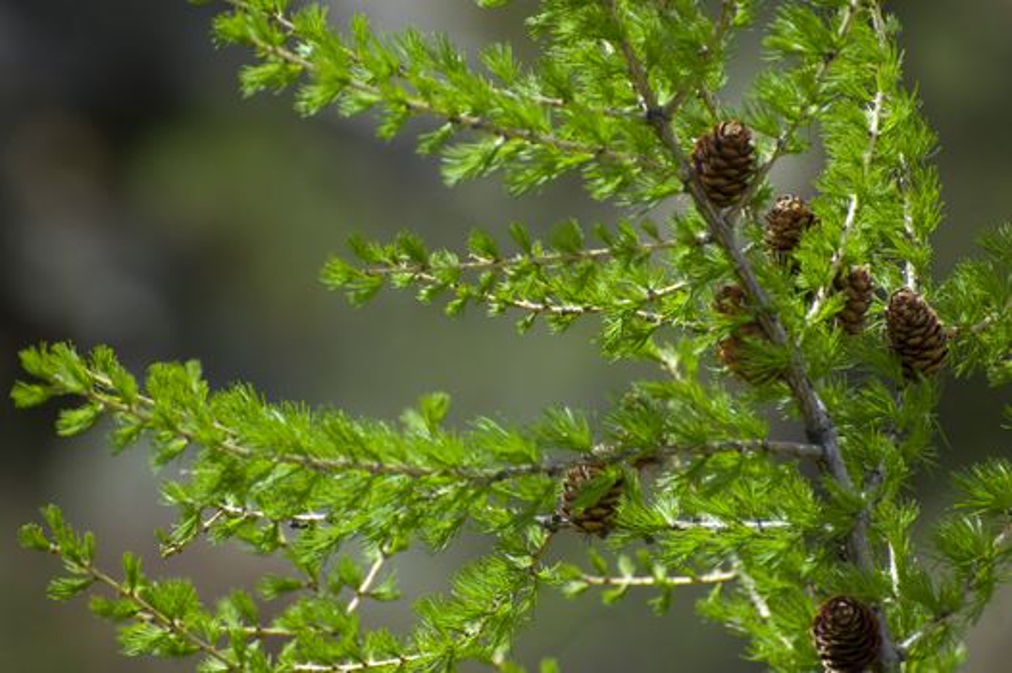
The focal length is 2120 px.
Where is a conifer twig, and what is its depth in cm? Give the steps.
Position in the image: (658, 579)
Endpoints: (580, 579), (737, 575)
Apparent size = √((737 − 580)² + (579 − 575)²) = 157 px
True size ≈ 5.7 cm
Depth = focal length × true size / apparent size = 2120 × 5.7 / 157 = 77.0 cm
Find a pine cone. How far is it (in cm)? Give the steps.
Position in the image: (914, 333)
Endpoints: (901, 289), (930, 373)
Apparent size = √((930 − 901)² + (373 − 289)²) = 89 px
True size ≈ 3.1 cm
Depth = focal length × true size / apparent size = 2120 × 3.1 / 89 = 73.8 cm
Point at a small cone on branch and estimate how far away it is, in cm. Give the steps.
Position in the image: (739, 333)
Endpoints: (730, 285), (745, 379)
Apparent size = √((745 − 730)² + (379 − 285)²) = 95 px
True size ≈ 3.3 cm
Depth = focal length × true size / apparent size = 2120 × 3.3 / 95 = 73.6 cm
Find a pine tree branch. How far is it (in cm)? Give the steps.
Position in the image: (422, 470)
Endpoints: (87, 395), (820, 458)
Apparent size = √((820 − 87)² + (458 − 395)²) = 736 px
True size ≈ 21.7 cm
Depth = focal length × true size / apparent size = 2120 × 21.7 / 736 = 62.5 cm
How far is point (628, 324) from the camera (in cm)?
72.6
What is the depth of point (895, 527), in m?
0.683
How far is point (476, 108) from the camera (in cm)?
64.2
